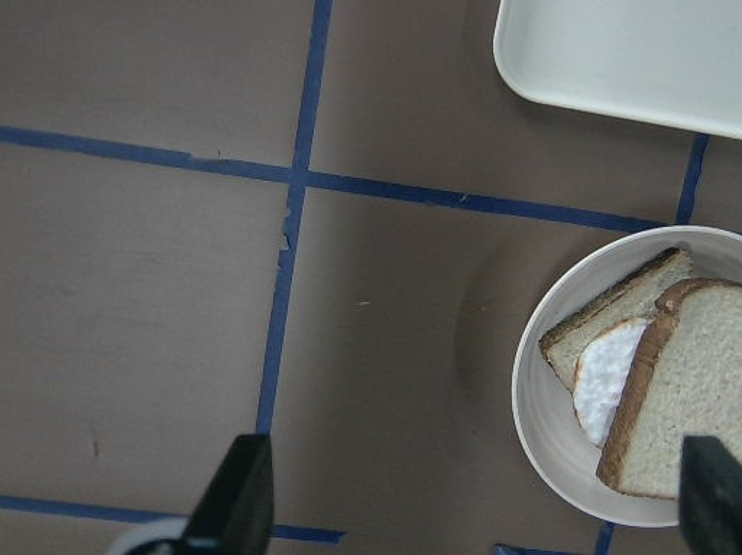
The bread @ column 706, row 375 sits 27cm from the gripper's fingertips.
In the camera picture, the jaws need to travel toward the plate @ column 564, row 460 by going down.
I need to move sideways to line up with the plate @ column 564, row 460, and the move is 8cm right.
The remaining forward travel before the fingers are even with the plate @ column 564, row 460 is 24cm.
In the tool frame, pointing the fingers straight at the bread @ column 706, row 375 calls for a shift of 15cm right and 6cm down.
